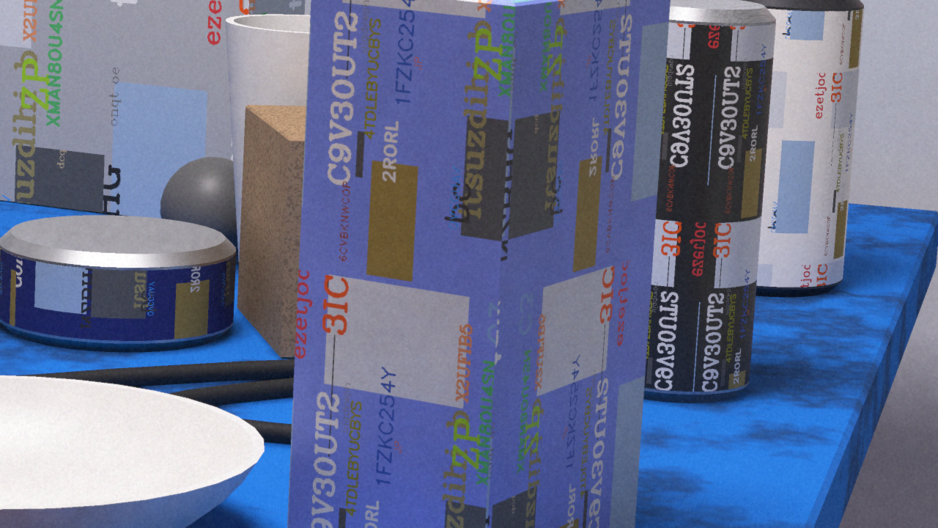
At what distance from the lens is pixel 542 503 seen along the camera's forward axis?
0.78 m

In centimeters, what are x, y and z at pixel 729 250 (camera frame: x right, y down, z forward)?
(8.8, -0.5, 98.8)

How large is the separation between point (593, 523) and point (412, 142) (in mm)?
130

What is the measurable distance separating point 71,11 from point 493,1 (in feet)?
1.93

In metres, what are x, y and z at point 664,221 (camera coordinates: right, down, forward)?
(0.065, -0.014, 0.983)

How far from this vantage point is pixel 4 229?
4.096 ft

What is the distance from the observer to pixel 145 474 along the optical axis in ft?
2.72

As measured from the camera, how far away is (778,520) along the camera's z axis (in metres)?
0.86

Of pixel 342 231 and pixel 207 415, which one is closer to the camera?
pixel 342 231

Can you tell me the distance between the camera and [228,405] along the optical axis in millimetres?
957

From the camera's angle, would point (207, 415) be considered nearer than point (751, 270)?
Yes

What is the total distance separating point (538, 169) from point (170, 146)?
0.55m

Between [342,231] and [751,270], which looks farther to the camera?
[751,270]

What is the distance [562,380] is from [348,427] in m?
0.06

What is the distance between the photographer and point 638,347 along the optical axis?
2.688 ft

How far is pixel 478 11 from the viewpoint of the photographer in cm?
73.0

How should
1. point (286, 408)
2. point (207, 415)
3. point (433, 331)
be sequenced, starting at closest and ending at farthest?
1. point (433, 331)
2. point (207, 415)
3. point (286, 408)

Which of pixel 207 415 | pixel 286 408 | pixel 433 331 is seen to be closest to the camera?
pixel 433 331

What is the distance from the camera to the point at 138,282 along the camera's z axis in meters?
1.02

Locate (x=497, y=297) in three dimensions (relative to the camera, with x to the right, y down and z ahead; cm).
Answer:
(0.7, 0.8, 73.9)

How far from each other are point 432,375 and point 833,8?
0.47 metres

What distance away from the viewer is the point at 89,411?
0.85 meters

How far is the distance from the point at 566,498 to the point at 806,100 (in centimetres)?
42.1
